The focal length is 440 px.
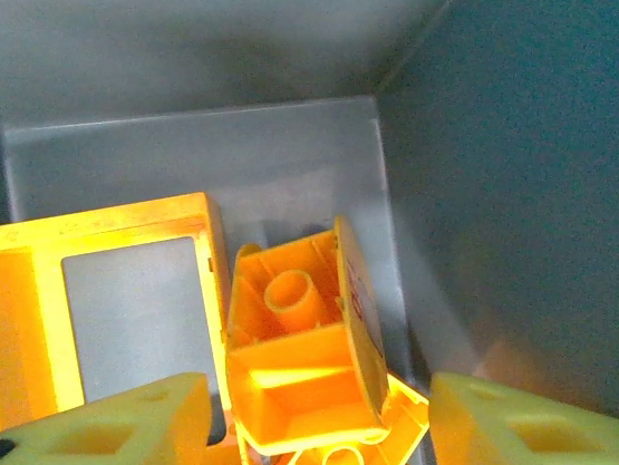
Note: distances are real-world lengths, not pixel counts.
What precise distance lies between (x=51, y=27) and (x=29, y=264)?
0.077m

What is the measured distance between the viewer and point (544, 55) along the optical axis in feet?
0.247

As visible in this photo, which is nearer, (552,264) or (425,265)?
(552,264)

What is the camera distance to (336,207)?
0.158 metres

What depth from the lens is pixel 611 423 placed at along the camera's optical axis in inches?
2.61

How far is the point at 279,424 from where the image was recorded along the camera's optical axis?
10.5 cm

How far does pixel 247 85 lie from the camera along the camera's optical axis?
0.444ft

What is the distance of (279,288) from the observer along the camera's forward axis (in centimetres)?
12.2

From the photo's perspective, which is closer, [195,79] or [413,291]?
[195,79]

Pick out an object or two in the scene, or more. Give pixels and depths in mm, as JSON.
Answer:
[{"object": "dark grey bin", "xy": [200, 161], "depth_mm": 151}, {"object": "yellow brick", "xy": [300, 350], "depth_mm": 103}]

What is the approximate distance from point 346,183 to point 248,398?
0.278ft

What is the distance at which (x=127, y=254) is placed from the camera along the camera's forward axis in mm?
145

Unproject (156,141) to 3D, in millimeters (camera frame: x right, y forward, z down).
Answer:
(-52, 149, -31)

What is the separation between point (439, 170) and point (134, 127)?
10.1 cm

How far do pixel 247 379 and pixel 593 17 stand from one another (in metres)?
0.097

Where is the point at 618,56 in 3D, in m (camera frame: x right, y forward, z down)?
(0.044, 0.062, -0.025)

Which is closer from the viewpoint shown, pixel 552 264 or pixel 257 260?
pixel 552 264

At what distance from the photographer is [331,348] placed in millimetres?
102
